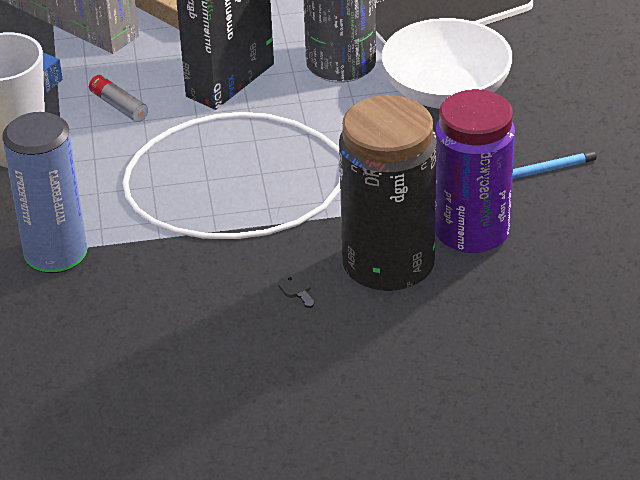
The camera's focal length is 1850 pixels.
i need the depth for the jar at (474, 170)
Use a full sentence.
The jar at (474, 170) appears at a camera distance of 4.8 feet.

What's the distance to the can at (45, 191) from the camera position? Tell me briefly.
The can at (45, 191) is at a depth of 4.8 feet.

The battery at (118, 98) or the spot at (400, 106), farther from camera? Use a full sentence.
In this photo, of the battery at (118, 98) and the spot at (400, 106), the more distant one is the battery at (118, 98).

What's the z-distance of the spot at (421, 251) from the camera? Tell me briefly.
The spot at (421, 251) is at a depth of 4.9 feet.

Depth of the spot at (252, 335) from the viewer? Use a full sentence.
From the viewpoint of this photo, the spot at (252, 335) is 4.8 feet away.

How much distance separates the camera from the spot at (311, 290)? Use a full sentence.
From where the picture was taken, the spot at (311, 290) is about 4.9 feet away.

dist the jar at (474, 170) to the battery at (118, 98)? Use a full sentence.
The real-world distance between the jar at (474, 170) and the battery at (118, 98) is approximately 1.2 feet.

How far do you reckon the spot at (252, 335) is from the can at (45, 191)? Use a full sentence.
The spot at (252, 335) and the can at (45, 191) are 0.7 feet apart.

